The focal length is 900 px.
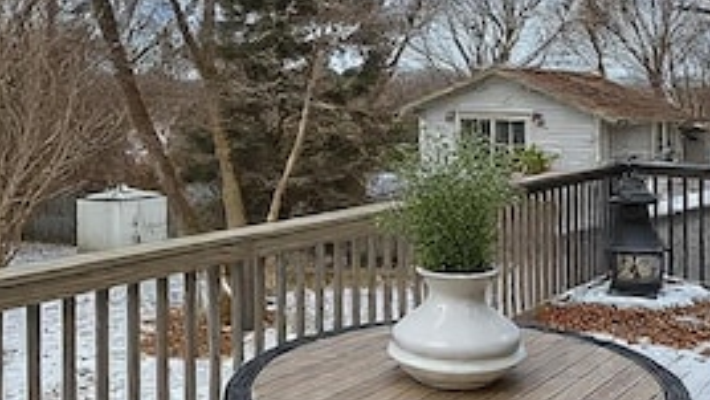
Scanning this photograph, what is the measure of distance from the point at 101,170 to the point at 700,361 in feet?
33.0

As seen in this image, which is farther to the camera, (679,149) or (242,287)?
(679,149)

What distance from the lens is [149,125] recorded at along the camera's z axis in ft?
33.1

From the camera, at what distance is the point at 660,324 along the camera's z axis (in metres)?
5.28

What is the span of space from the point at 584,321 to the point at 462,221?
3.29m

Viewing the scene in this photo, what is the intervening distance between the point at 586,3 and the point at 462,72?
335 centimetres

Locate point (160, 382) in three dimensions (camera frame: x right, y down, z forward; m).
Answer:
(-0.64, 0.59, 3.10)

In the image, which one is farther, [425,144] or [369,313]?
[369,313]

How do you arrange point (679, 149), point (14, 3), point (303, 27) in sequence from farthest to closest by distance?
point (679, 149)
point (303, 27)
point (14, 3)

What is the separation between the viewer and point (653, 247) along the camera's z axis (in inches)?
230

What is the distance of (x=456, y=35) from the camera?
2092cm

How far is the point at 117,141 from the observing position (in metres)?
10.9

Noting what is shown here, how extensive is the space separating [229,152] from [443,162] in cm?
1061

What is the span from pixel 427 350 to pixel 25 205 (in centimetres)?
680

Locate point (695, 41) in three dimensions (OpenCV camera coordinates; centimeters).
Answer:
(759, -354, 1945)

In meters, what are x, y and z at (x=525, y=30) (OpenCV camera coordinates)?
(4.15, -4.12, 21.33)

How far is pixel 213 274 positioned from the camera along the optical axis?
311 cm

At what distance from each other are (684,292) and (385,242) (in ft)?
9.50

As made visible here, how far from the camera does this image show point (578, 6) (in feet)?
66.9

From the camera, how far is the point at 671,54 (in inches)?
790

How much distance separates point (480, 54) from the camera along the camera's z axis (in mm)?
21600

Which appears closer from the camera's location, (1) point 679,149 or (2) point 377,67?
(2) point 377,67

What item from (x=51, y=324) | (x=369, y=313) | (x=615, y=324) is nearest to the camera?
(x=369, y=313)
